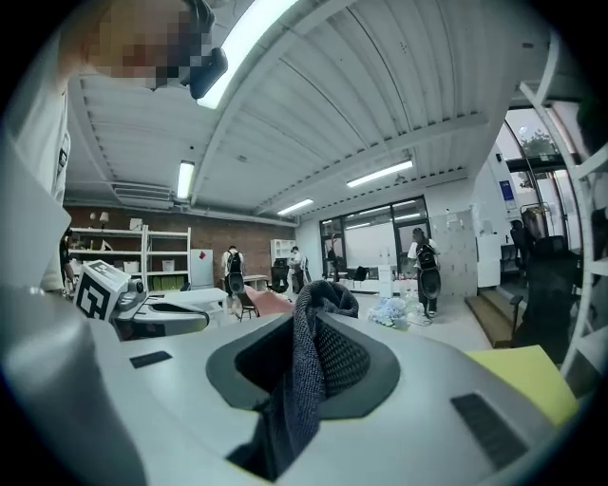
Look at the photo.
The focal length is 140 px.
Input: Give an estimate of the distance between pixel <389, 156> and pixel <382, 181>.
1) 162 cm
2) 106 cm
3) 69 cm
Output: 2) 106 cm
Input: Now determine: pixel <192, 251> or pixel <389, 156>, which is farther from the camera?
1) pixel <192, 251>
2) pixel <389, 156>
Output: 1) pixel <192, 251>
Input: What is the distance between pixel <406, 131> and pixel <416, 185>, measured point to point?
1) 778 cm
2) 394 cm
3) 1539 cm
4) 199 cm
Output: 4) 199 cm
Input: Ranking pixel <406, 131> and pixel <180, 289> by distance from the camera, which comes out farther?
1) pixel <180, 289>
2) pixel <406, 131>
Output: 1) pixel <180, 289>
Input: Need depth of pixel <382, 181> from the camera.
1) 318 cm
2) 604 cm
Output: 1) 318 cm
